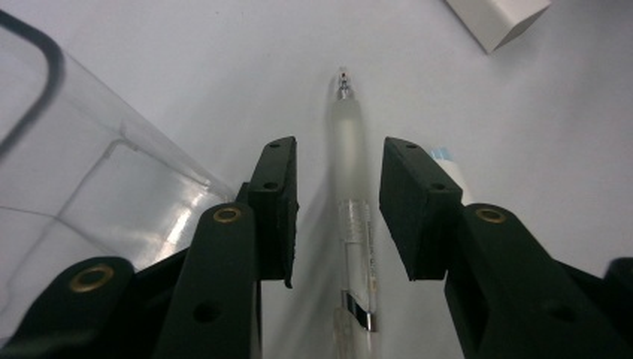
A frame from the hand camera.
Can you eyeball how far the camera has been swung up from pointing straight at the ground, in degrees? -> 14 deg
